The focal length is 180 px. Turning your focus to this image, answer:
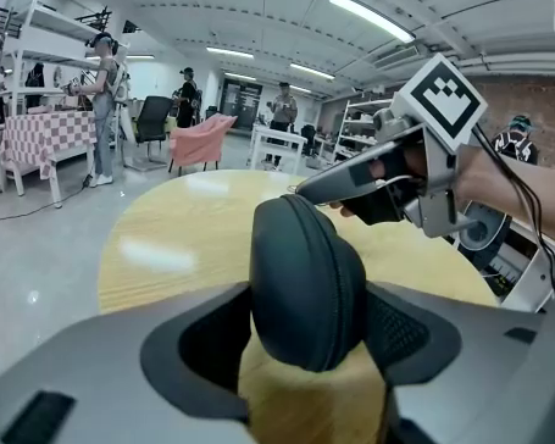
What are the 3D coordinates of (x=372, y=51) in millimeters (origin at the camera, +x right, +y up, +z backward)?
(1781, 3333, -2391)

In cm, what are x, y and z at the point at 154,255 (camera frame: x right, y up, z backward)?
(-12.4, -3.6, -17.5)

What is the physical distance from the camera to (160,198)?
0.27 meters

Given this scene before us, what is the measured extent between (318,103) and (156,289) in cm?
617.9

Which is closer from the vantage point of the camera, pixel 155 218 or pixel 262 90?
pixel 155 218

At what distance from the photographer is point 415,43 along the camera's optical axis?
4.997 feet

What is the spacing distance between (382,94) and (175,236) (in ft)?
14.16

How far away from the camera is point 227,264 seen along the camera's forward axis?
0.19 metres

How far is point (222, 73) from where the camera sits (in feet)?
15.72

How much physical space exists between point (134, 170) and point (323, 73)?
4.67 m

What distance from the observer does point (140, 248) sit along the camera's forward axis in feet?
0.58

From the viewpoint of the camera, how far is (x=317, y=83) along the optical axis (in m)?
4.45

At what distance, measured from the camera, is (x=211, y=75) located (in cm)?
464.2

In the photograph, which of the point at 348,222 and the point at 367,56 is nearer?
the point at 348,222

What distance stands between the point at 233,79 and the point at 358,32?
4.07 metres

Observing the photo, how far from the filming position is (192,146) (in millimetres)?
1864

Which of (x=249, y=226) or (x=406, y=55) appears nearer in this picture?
(x=249, y=226)

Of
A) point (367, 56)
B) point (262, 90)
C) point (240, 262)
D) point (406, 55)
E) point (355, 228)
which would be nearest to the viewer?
point (240, 262)

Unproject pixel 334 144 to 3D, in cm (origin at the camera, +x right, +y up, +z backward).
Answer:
(163.4, 223.9, -484.5)

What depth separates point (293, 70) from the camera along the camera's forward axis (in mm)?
4292

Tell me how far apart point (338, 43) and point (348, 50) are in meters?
0.25

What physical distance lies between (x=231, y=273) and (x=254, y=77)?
20.733 feet

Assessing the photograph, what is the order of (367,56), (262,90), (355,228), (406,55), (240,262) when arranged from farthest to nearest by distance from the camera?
(262,90) → (367,56) → (406,55) → (355,228) → (240,262)
